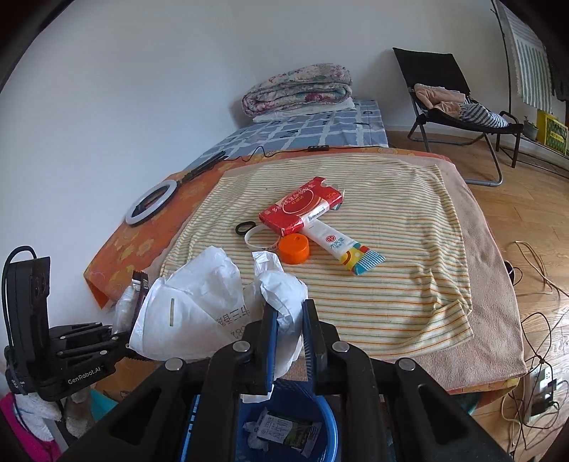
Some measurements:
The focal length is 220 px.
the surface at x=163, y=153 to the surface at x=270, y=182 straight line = 30 inches
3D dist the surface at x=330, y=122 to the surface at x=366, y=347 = 42 inches
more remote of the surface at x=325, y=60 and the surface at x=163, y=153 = the surface at x=325, y=60
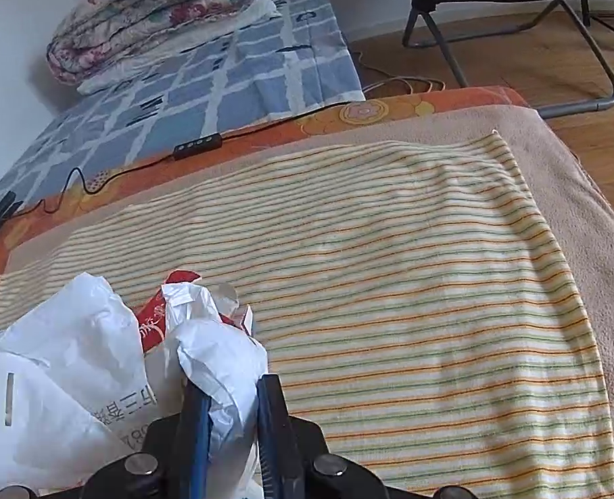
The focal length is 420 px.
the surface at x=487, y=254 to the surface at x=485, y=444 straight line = 5 inches
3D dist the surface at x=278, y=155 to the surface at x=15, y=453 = 14 inches
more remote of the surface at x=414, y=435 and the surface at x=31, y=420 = the surface at x=414, y=435
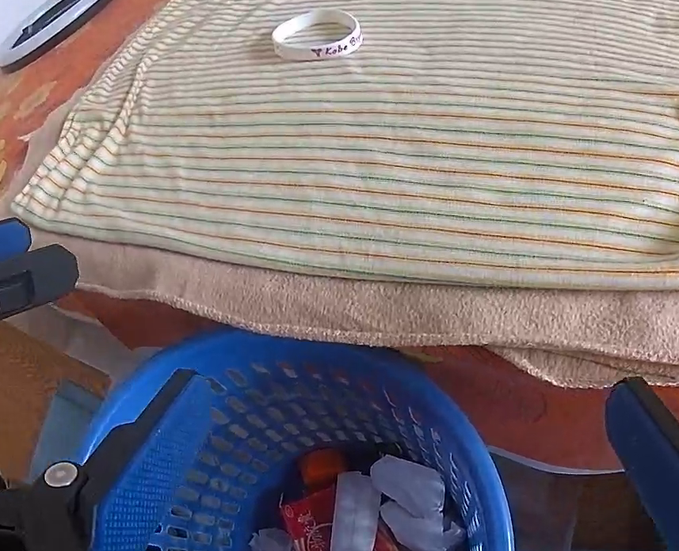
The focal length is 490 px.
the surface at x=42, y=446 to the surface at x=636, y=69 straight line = 31 inches
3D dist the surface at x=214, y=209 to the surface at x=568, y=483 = 15 inches
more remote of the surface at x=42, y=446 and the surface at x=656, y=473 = the surface at x=42, y=446
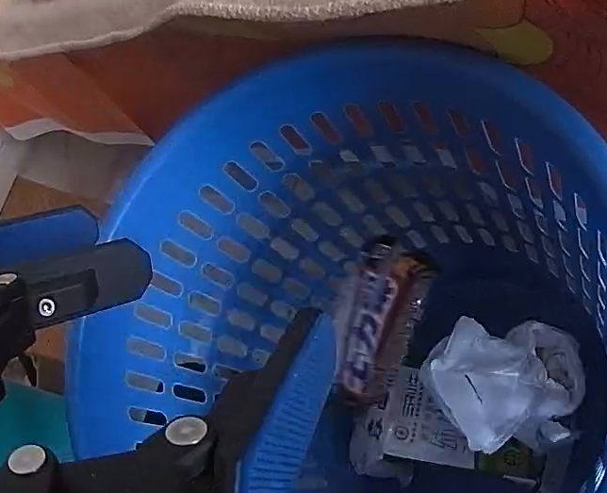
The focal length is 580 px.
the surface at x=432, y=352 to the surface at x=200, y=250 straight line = 7 inches
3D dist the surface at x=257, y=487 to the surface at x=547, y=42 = 6 inches
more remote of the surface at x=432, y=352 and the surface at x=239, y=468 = the surface at x=432, y=352
